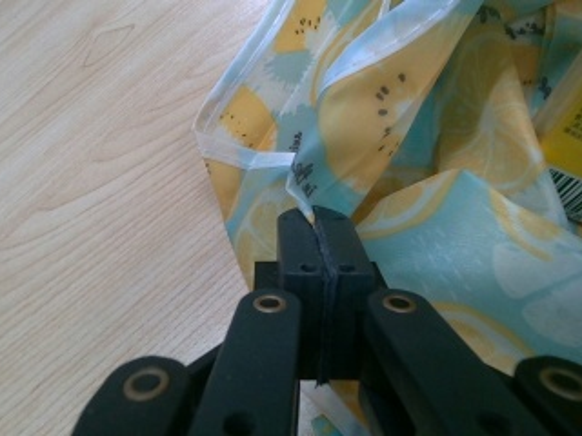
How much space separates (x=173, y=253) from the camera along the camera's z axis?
140 mm

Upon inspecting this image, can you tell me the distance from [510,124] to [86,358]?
0.503 ft

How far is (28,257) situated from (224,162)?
0.300 ft

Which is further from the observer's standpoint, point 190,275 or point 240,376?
point 190,275

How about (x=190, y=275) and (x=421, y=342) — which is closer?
(x=421, y=342)

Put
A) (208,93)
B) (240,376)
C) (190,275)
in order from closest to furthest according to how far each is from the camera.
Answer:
1. (240,376)
2. (190,275)
3. (208,93)

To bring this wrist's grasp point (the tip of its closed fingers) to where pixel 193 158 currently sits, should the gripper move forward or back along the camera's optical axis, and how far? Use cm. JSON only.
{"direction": "forward", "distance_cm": 3.9}

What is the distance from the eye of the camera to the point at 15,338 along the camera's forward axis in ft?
0.455

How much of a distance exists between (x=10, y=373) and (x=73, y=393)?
1.11 inches

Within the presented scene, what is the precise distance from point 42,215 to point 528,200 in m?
0.174

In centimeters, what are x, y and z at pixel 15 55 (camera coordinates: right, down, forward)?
(-14.4, -8.5, 19.8)

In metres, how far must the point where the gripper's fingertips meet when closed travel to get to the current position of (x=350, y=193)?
0.020

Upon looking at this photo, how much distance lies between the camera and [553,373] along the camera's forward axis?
6.0 cm

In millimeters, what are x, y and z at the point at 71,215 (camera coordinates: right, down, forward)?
(-89, -1, 154)

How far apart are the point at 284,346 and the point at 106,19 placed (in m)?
0.202

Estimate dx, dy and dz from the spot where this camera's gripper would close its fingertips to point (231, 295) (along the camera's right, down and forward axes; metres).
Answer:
(-0.023, 0.018, 0.017)

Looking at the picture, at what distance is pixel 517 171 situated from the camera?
0.112 m

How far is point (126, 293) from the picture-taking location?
5.42 inches

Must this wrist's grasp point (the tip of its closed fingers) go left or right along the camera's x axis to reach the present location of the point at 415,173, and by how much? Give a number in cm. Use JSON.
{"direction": "right", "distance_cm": 3.8}

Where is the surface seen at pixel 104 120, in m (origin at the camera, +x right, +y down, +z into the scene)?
(-0.082, -0.043, 0.169)

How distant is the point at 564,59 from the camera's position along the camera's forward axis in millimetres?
138

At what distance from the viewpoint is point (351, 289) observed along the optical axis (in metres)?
0.079

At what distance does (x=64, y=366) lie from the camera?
132 mm

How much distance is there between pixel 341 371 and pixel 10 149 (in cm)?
17.8

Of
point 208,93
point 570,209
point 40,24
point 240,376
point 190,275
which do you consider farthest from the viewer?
point 40,24

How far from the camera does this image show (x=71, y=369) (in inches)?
5.15

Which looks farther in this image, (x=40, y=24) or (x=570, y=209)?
(x=40, y=24)
